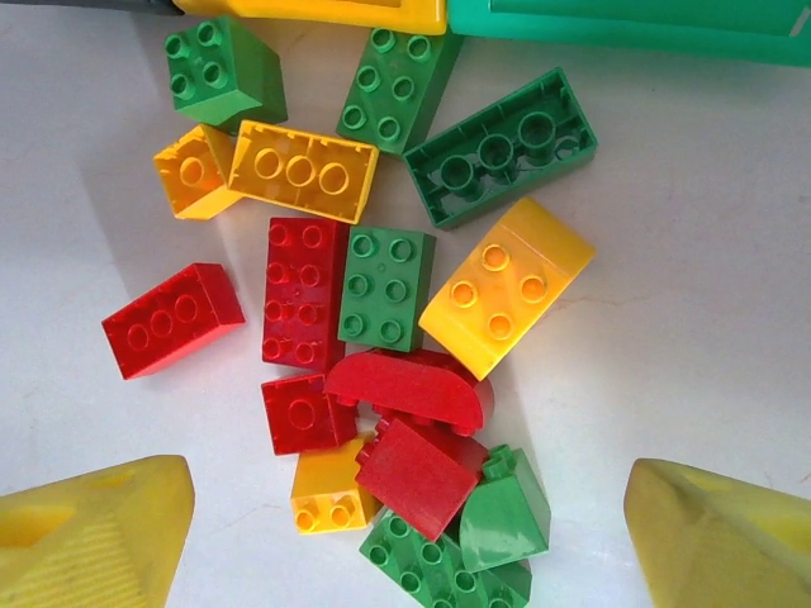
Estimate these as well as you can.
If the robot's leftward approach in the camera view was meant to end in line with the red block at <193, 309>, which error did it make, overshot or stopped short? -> stopped short
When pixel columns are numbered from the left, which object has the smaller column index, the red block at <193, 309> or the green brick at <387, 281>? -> the red block
